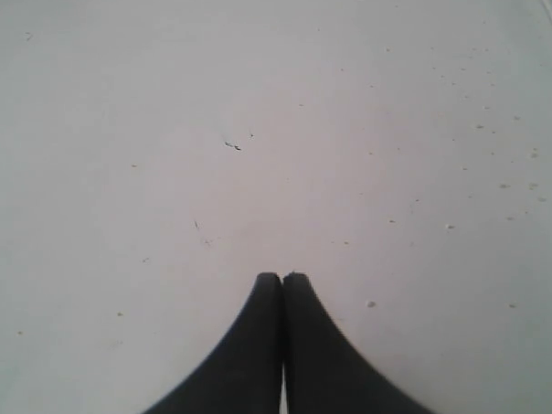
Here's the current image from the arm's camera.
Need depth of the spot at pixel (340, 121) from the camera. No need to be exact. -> 32 centimetres
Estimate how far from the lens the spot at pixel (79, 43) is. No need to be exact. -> 41 centimetres
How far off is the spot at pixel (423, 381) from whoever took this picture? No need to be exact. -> 21 centimetres
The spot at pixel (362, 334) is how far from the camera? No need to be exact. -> 22 centimetres
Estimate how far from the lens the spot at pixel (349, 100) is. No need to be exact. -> 34 centimetres
